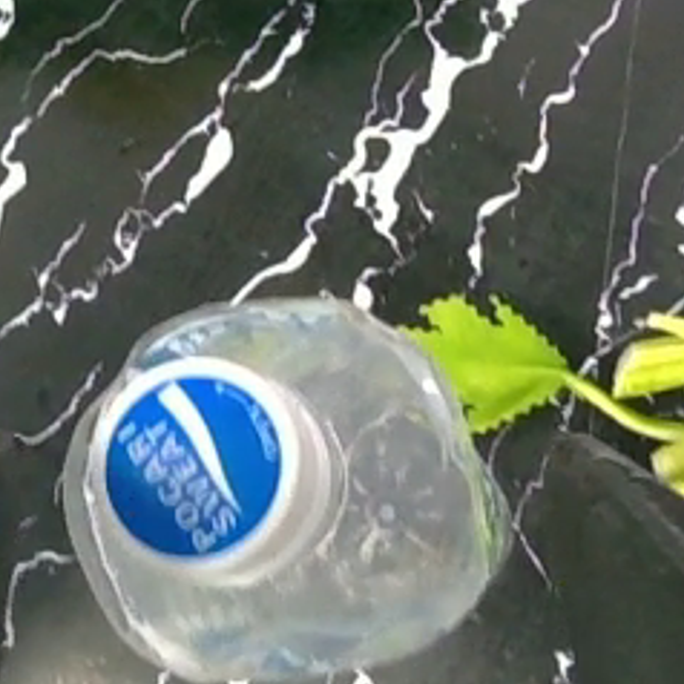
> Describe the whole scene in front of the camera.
A clear plastic bottle with a white and blue Pocari Sweat cap is seen from above on a black, marble-like surface with white veins. To its right are a bright green leaf with jagged edges and some yellow-green pieces. A dark object is partly in view at the lower right.
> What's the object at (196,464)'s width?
2.3 cm.
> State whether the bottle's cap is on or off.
The cap is on the bottle.
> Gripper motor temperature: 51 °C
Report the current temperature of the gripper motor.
The gripper motor is at 51 °C.
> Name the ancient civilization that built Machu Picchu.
Machu Picchu was built by the Inca.
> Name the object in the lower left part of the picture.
A clear plastic bottle
